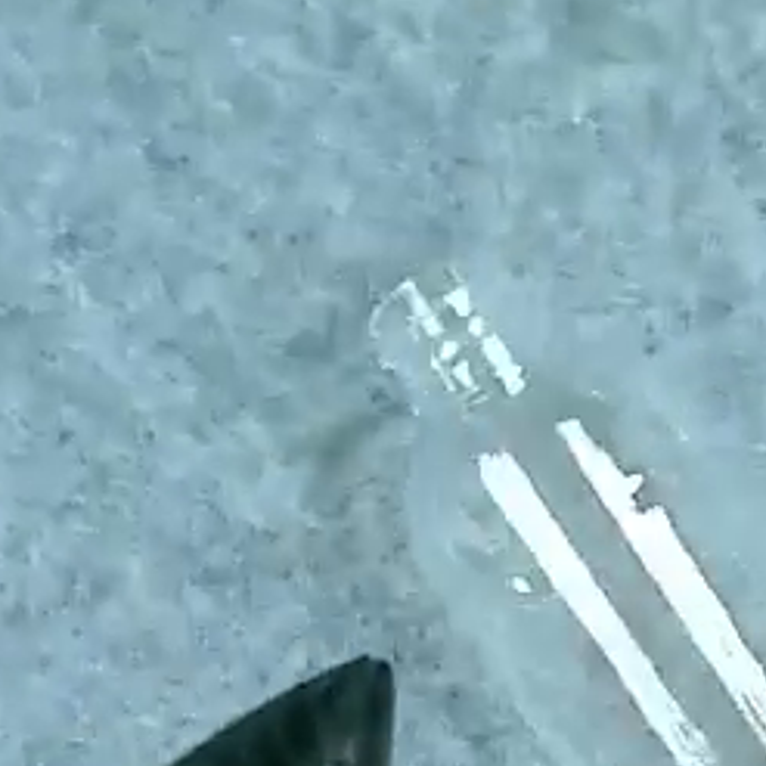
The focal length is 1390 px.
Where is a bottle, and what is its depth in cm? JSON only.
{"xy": [553, 556], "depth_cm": 20.4}
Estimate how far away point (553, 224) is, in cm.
18.6
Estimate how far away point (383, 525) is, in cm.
19.9
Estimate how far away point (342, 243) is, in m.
0.183
